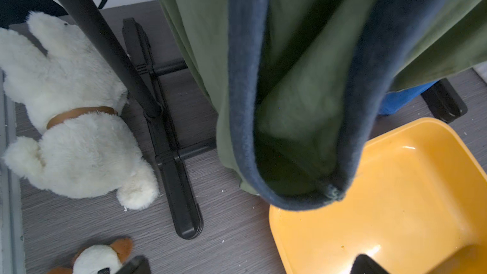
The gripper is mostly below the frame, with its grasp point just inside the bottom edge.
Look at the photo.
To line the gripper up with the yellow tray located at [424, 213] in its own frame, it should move 0.313 metres right and 0.180 metres down.
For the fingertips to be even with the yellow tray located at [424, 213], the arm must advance 0.225 metres.
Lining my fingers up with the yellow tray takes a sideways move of 0.313 metres right.
